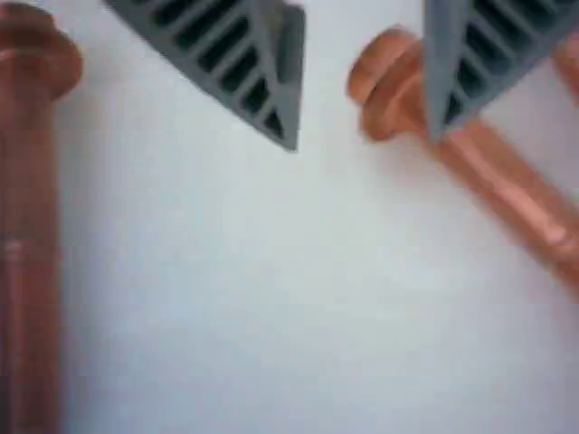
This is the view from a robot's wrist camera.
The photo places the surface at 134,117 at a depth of 14.0 cm.
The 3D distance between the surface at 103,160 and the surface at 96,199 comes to 1.6 cm.
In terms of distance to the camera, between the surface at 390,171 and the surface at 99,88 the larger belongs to the surface at 390,171.
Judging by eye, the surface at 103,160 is 14.6 cm from the camera.
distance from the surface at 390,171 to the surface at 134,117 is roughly 9.4 cm
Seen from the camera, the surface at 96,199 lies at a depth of 15.2 cm.
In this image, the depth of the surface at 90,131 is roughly 14.1 cm.
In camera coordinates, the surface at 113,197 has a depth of 15.2 cm.
